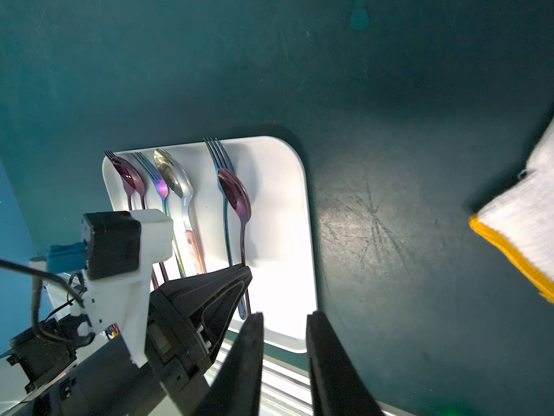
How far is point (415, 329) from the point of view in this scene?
8.04 inches

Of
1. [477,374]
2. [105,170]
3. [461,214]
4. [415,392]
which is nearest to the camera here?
[461,214]

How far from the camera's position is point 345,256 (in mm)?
213

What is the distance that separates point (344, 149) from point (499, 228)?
112 millimetres

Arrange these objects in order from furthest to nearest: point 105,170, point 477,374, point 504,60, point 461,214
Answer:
point 105,170 → point 477,374 → point 461,214 → point 504,60

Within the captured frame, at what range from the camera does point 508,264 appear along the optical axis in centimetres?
16.1

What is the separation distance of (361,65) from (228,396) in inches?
7.48

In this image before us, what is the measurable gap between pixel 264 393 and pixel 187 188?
0.278 metres

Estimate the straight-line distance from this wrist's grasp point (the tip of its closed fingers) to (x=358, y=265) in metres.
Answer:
0.133

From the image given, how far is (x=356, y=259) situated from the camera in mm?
209

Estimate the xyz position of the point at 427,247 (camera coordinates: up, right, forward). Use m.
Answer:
(-0.028, 0.117, 0.181)

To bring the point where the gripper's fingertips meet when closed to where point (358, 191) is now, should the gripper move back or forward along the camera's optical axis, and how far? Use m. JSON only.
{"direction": "forward", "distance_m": 0.096}

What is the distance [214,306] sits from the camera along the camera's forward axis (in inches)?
8.19

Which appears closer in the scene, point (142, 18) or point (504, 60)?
point (504, 60)

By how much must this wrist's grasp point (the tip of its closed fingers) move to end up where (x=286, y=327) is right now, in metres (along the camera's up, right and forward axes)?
(-0.079, 0.005, 0.175)

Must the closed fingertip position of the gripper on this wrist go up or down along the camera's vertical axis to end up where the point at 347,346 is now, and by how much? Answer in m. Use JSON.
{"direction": "down", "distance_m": 0.083}

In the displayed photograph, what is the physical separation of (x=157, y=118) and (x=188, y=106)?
51 mm

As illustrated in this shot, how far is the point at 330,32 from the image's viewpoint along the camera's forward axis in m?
0.168

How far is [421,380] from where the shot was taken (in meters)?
0.216

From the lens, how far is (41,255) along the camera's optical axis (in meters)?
0.569

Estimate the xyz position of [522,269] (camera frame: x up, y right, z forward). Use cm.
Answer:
(-3.6, 15.7, 14.8)

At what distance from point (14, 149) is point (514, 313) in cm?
77.3

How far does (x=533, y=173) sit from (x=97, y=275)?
0.870 ft

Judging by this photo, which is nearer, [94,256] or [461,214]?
[94,256]

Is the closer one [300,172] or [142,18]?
[300,172]

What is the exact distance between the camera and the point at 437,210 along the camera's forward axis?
171 millimetres

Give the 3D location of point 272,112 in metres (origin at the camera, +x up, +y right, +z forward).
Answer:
(0.079, -0.004, 0.205)
